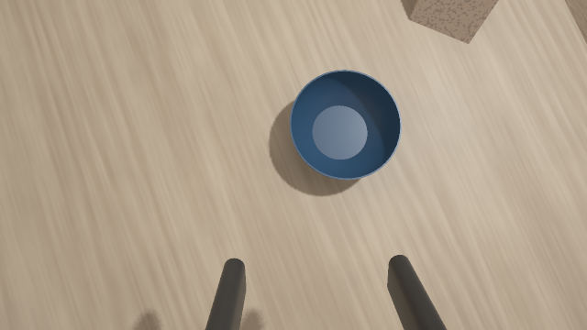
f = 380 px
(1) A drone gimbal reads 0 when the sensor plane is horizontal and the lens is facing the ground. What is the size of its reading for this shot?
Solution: Approximately 8°.
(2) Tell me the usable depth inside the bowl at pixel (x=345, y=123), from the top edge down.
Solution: Approximately 3.0 cm.
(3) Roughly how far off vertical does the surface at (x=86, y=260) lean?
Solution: Approximately 90°.
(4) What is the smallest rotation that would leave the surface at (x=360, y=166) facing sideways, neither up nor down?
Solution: Approximately 38°.
